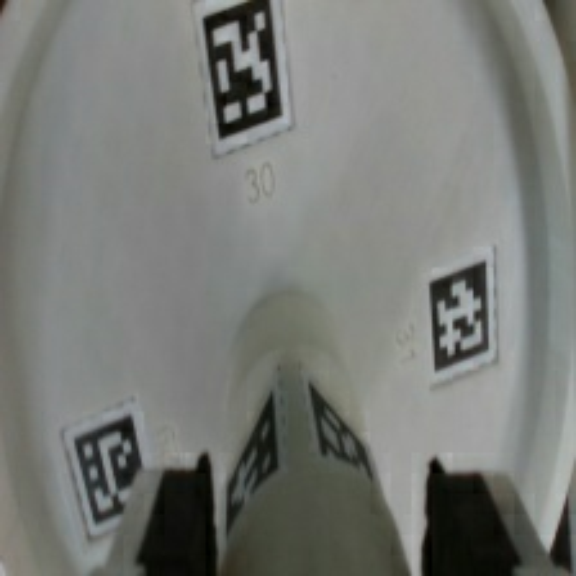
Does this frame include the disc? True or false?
True.

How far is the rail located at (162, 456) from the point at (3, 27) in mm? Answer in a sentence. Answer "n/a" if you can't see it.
n/a

